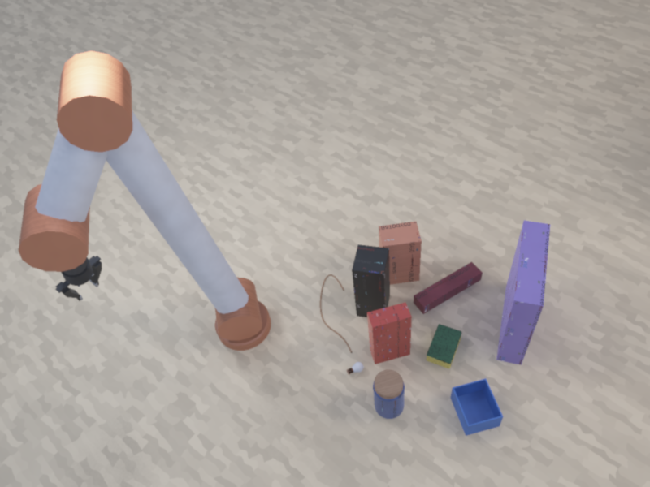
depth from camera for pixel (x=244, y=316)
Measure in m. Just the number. 1.37
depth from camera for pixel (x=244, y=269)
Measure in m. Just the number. 1.62
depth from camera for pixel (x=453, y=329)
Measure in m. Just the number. 1.41
